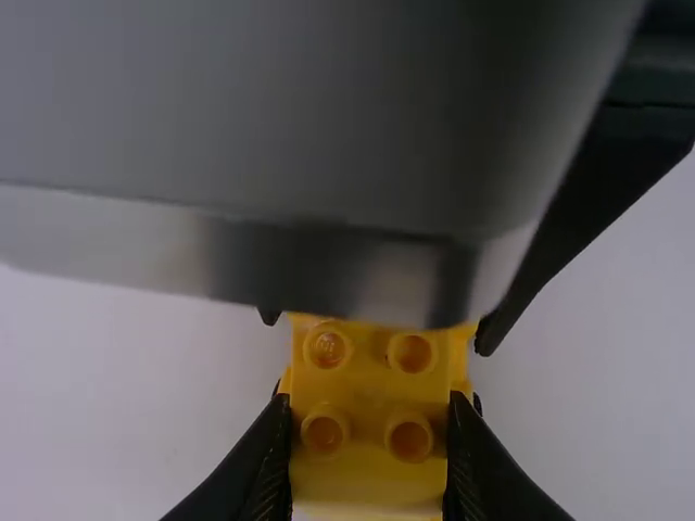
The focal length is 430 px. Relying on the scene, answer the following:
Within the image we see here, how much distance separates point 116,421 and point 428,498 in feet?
0.400

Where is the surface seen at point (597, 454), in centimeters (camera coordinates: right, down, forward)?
(7.6, 6.0, 13.3)

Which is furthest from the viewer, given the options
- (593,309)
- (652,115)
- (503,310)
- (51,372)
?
(51,372)

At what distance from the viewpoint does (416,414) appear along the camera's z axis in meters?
0.083

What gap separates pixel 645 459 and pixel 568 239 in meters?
0.089

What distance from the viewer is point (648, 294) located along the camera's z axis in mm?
132

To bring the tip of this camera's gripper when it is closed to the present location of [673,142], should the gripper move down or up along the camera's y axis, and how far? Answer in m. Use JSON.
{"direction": "up", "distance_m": 0.056}

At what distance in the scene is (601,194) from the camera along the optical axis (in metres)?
0.083

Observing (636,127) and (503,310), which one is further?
(503,310)

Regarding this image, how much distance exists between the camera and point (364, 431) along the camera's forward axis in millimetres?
84

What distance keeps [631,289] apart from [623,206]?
63 mm

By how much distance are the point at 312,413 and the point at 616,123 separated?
0.251 ft

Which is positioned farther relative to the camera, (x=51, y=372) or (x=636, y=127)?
(x=51, y=372)

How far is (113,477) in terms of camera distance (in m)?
0.152

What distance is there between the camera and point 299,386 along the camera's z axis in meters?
0.086

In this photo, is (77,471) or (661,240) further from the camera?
(77,471)

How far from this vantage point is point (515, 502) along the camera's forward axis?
5.4 centimetres

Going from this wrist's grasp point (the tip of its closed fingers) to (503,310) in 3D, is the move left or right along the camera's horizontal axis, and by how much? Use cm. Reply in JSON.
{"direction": "right", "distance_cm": 3.9}

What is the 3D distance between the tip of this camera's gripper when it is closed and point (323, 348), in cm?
2.1

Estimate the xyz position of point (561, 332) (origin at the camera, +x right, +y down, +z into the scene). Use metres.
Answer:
(0.066, 0.022, 0.135)

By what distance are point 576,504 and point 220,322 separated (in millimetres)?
131

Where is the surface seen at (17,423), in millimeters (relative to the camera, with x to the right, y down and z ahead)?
(-127, 60, 157)

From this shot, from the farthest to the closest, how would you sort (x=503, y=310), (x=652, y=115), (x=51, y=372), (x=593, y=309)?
(x=51, y=372)
(x=593, y=309)
(x=503, y=310)
(x=652, y=115)

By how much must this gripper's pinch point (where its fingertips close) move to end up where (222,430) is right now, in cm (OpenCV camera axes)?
(-4.8, 2.4, 5.3)

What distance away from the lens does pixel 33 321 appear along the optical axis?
15.7 centimetres

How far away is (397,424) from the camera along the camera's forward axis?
82 mm

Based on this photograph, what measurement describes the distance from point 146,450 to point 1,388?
62mm
